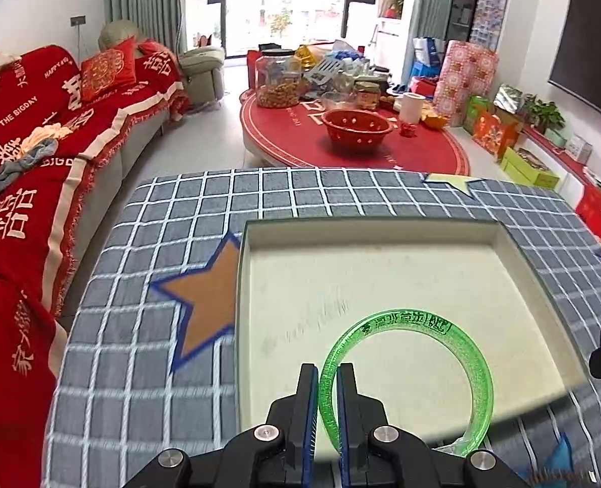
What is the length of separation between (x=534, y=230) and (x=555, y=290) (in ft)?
0.404

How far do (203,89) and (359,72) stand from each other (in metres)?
1.454

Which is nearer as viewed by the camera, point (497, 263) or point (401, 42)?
point (497, 263)

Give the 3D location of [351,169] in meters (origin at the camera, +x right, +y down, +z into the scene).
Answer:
(0.073, -0.111, 0.444)

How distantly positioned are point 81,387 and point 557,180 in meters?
2.282

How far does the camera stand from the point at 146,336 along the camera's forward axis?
23.9 centimetres

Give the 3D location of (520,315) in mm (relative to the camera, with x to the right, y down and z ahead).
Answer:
(223, 65, 253)

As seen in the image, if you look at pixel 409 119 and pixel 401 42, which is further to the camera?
pixel 401 42

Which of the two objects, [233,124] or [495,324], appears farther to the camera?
[233,124]

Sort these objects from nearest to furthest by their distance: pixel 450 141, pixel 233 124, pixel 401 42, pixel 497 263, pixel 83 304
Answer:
pixel 83 304
pixel 497 263
pixel 450 141
pixel 233 124
pixel 401 42

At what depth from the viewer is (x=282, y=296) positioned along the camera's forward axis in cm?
26.8

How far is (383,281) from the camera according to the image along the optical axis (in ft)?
0.918

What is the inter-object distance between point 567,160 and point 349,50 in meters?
1.521

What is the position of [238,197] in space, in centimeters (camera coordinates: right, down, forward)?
(-8.0, -6.0, 39.0)

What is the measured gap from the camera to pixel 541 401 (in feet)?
0.530

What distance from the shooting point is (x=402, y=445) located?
6.4 cm

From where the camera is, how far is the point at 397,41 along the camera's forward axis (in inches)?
118.49

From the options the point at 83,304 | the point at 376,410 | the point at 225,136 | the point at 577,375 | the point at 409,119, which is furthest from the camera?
the point at 225,136

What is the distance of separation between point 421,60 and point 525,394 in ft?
10.625

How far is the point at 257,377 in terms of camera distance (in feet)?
0.695

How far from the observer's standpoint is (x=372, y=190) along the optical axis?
408 mm

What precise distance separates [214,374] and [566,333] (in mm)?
317

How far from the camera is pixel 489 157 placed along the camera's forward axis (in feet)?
6.232
